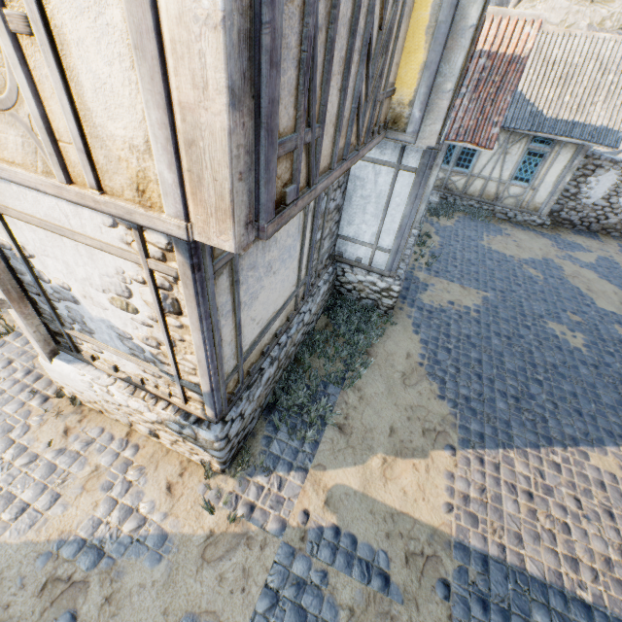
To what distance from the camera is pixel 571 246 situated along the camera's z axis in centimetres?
1273

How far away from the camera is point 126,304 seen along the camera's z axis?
3430 mm

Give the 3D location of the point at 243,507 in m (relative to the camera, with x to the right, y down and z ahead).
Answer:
(-0.97, 2.83, 4.47)

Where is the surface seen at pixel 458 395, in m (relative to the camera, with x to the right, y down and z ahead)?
(3.04, 1.74, 6.42)

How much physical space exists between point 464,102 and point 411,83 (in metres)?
6.02

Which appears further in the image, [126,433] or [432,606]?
[126,433]

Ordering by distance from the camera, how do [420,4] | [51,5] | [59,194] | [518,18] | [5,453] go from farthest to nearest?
[518,18]
[5,453]
[420,4]
[59,194]
[51,5]

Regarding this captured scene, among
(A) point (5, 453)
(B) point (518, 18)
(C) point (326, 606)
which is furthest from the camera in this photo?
(B) point (518, 18)

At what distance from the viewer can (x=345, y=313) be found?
7.63m

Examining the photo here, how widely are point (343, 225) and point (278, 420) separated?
453 cm

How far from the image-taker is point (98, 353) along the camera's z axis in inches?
178

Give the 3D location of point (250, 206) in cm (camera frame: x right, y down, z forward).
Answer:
(-41, -70, 207)

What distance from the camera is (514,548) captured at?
4.49 meters

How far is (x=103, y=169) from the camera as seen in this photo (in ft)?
6.97

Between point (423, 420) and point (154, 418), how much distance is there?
4.63 metres

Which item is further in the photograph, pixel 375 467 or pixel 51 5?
pixel 375 467

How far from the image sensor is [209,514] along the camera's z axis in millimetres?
4363

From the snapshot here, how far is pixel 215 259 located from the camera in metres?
2.90

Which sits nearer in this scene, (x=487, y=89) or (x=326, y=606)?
(x=326, y=606)

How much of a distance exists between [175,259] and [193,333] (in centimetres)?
85

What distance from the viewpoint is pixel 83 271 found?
3373 mm

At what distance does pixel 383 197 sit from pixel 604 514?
6.68 m

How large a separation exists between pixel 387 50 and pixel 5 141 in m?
3.90
